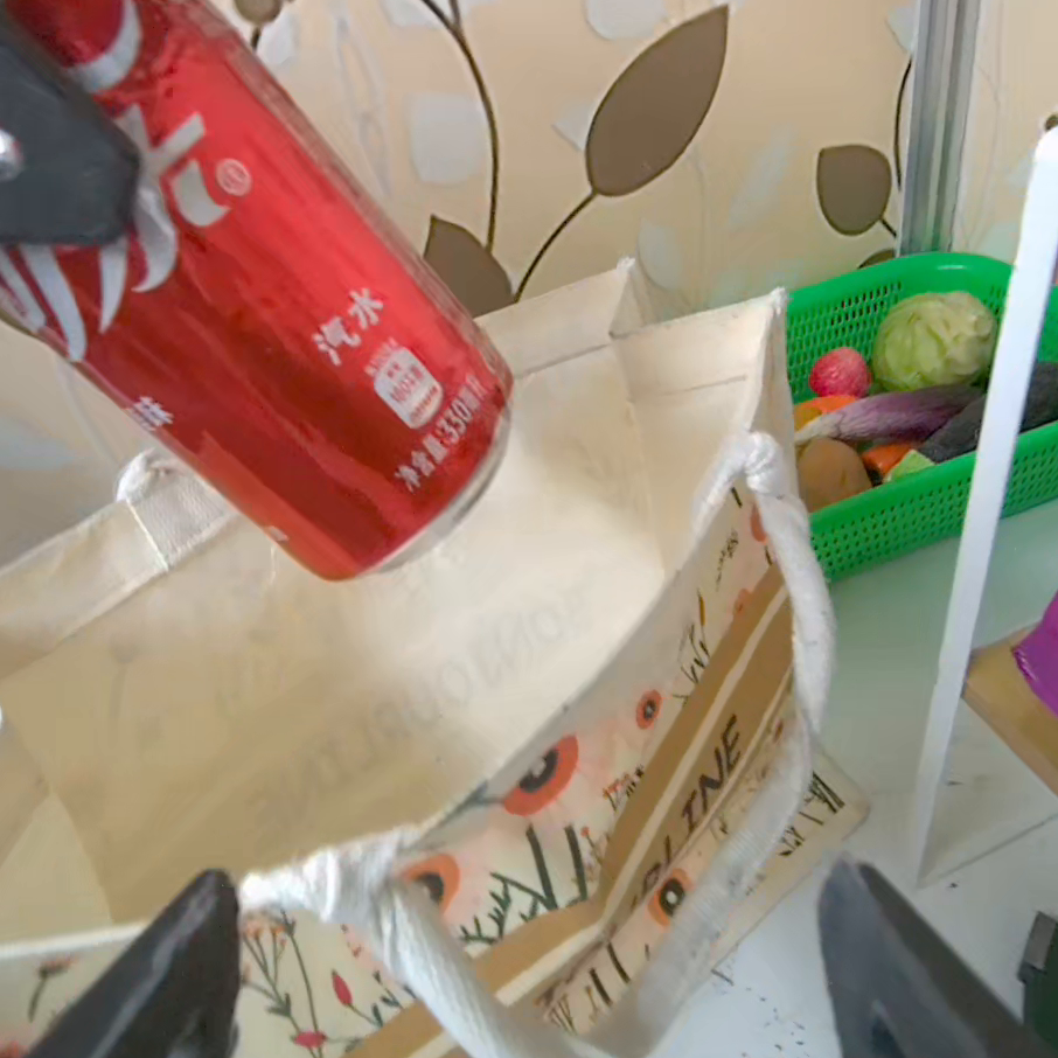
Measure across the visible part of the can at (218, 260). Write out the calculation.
Physical size ≈ 6.0 cm
Opposite edges: (108, 396), (319, 137)
Size in pixels = √((319 − 108)² + (396 − 137)²) = 334 px
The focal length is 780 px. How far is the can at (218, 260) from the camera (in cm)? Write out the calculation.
Distance from the camera = focal length × physical size ÷ size in pixels = 780 × 6.0 ÷ 334 = 14.0 cm
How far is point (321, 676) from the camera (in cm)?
39.6
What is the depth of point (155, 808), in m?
0.330
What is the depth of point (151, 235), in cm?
13.0
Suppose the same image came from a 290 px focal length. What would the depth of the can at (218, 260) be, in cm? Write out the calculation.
Distance from the camera = focal length × physical size ÷ size in pixels = 290 × 6.0 ÷ 334 = 5.2 cm
